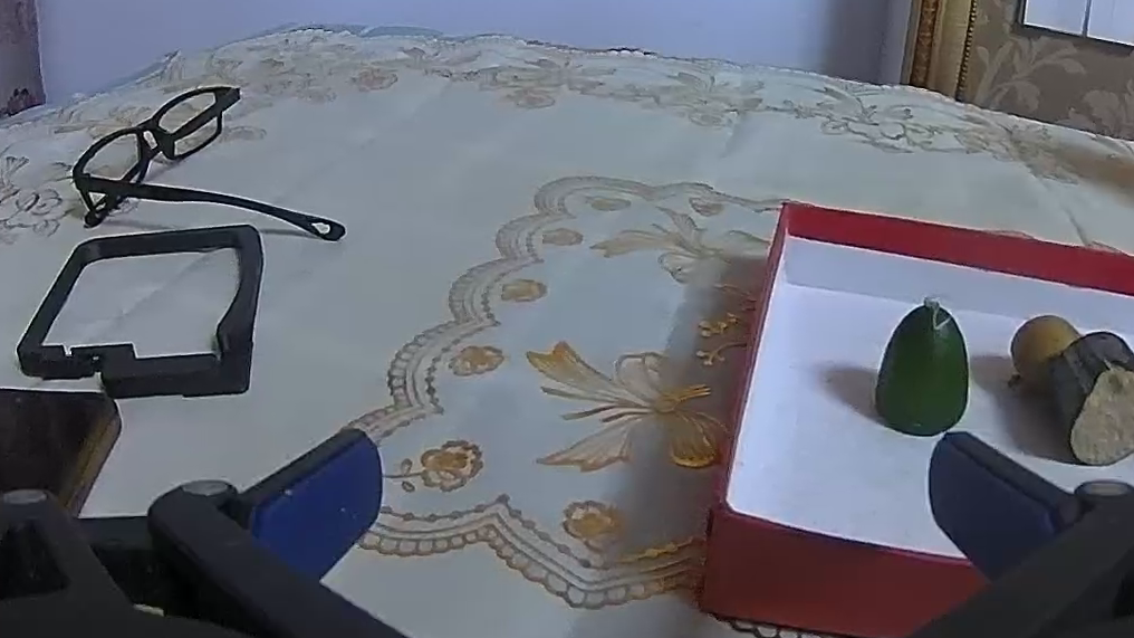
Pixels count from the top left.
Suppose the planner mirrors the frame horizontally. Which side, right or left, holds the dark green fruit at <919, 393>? left
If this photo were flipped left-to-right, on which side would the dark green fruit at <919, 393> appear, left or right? left
